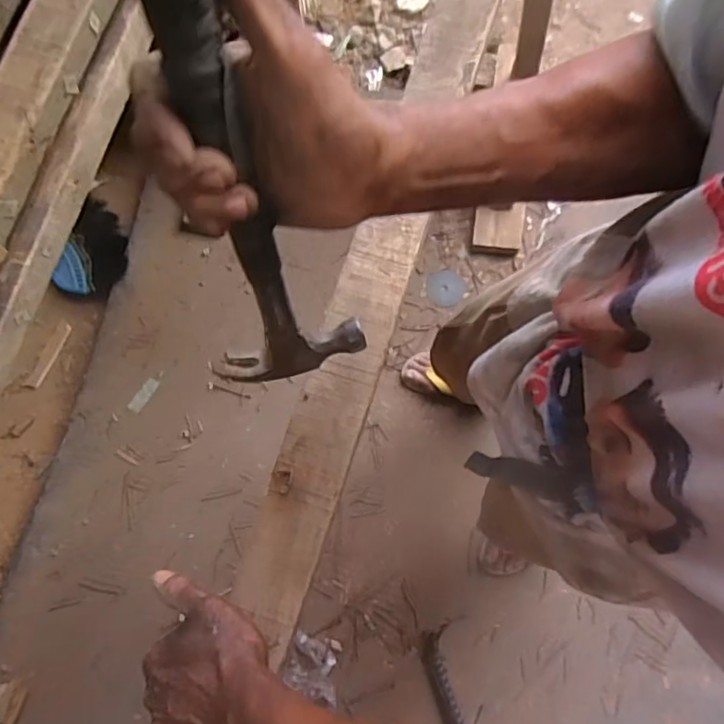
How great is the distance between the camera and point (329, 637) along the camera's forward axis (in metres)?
1.180

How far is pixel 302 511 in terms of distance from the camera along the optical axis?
0.465 m

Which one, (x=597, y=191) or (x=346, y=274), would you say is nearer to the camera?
(x=597, y=191)

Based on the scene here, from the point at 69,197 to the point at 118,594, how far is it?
945 mm

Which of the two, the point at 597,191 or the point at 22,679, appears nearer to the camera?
the point at 597,191

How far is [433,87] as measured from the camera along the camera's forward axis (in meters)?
0.545

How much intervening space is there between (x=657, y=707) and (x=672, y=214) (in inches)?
48.61

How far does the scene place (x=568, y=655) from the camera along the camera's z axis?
1.196 m

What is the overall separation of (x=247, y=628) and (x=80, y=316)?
47.22 inches

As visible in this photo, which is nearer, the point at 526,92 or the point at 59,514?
the point at 526,92

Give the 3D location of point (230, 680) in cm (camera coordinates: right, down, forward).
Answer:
(-9.2, 22.1, 39.5)

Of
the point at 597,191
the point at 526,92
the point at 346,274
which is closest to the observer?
the point at 526,92

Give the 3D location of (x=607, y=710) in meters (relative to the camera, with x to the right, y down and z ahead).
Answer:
(0.494, 0.702, 1.161)

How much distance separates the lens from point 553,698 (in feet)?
3.850

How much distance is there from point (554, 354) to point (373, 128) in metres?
0.238

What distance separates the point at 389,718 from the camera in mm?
1137

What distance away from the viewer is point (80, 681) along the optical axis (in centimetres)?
115.0

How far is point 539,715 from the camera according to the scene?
116.4 cm

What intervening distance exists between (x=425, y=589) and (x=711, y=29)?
1138mm

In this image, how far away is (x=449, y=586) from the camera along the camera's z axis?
4.019 feet

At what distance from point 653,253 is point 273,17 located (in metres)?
0.219

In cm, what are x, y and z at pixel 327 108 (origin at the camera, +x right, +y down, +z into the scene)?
(-1.5, -11.2, 25.6)

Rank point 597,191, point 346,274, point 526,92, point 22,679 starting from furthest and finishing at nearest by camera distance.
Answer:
point 22,679, point 346,274, point 597,191, point 526,92
